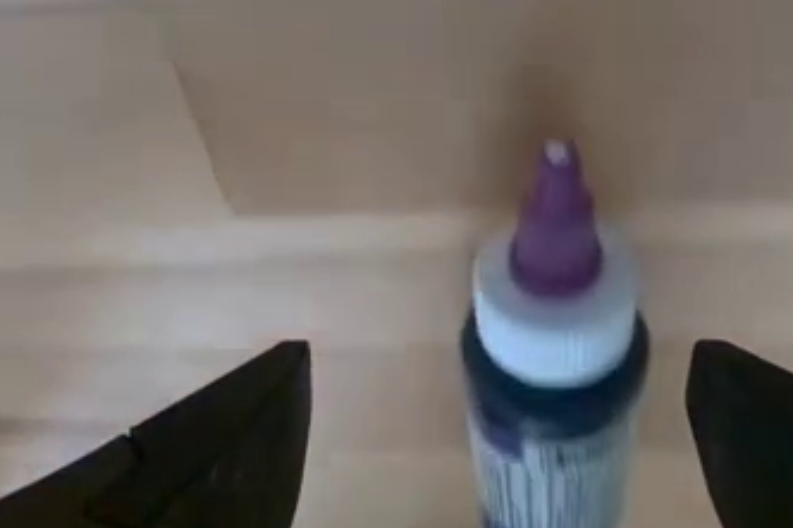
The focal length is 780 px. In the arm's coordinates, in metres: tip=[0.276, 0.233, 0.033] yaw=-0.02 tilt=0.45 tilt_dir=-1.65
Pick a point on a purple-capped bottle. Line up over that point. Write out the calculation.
Purple-capped bottle: pixel (579, 283)
Where the gripper would land: (475, 156)
Error right in the picture ~ 0.016 m
Error up in the picture ~ -0.004 m
Picture right, in the arm's axes = (cos(yaw), sin(yaw)) = (cos(-0.02), sin(-0.02)) = (1.000, -0.020)
Picture up, in the arm's axes = (-sin(yaw), cos(yaw)) = (0.020, 1.000)
Move = error right * picture right + error up * picture up = 0.016 * (1.000, -0.020) + (-0.004) * (0.020, 1.000) = (0.016, -0.004) m
Target = tip + move = (0.276, 0.233) + (0.016, -0.004) = (0.292, 0.229) m
Distance to move = sqrt(0.016**2 + (-0.004)**2) = 0.016 m
Lined up already (within 0.02 m)? 0.016 < 0.02, so yes
